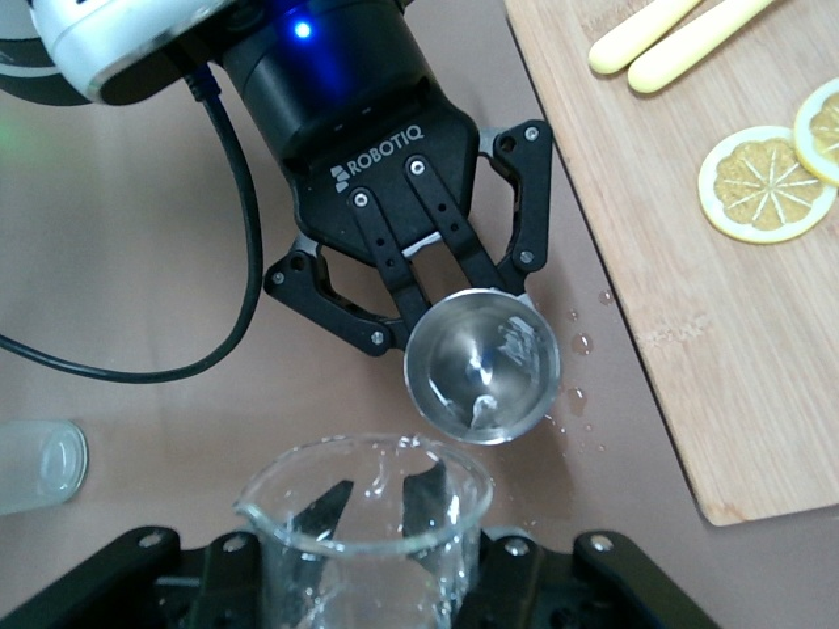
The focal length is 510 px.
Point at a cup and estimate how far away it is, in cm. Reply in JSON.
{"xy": [42, 451], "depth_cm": 40.0}
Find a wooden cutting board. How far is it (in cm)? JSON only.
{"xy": [732, 320], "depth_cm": 24.5}
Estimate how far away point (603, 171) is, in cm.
28.0
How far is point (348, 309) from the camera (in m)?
0.210
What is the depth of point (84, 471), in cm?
42.1
